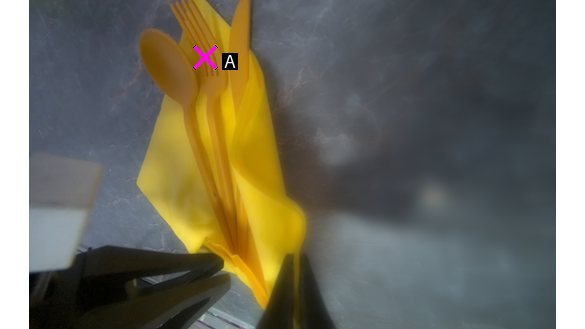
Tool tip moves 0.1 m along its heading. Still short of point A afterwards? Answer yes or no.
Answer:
no
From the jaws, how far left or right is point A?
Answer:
The left/right displacement of point A relative to the tool tip is 0.056 m left.
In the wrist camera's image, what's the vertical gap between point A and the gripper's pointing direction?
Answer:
To line the gripper up with point A in its own frame, it must move 0.089 m up.
